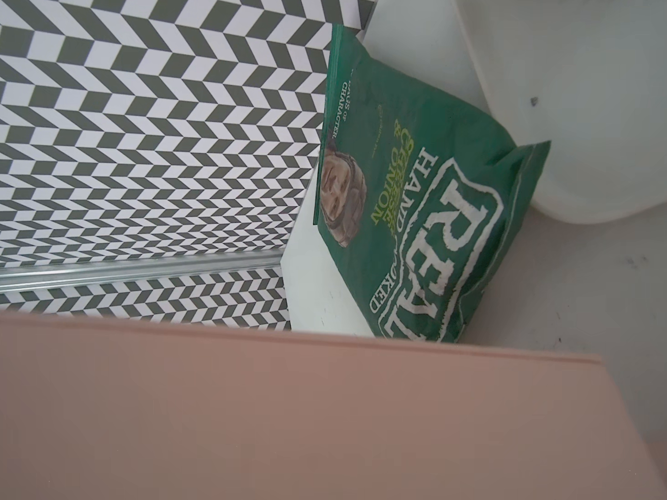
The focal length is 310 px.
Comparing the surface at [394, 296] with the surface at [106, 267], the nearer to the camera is the surface at [394, 296].
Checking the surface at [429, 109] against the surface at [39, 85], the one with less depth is the surface at [429, 109].
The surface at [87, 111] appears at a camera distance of 30.4 cm.
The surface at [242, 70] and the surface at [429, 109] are 21.4 cm apart.
